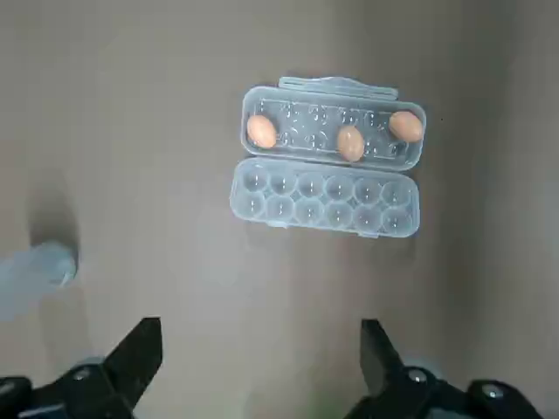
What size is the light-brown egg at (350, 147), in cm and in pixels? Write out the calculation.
Real size ≈ 5.7 cm
Edge pixels: (350, 126), (350, 161)
Size in the image = 161 - 126 = 35 px
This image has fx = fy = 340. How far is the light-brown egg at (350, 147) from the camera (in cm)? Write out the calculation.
Distance from the camera = focal length × real size / size in the image = 340 × 5.7 / 35 = 55.4 cm
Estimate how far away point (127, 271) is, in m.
0.63
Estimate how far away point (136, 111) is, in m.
0.58
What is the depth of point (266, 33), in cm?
55.3
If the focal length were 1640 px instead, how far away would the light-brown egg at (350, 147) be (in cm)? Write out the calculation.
Distance from the camera = focal length × real size / size in the image = 1640 × 5.7 / 35 = 267.1 cm
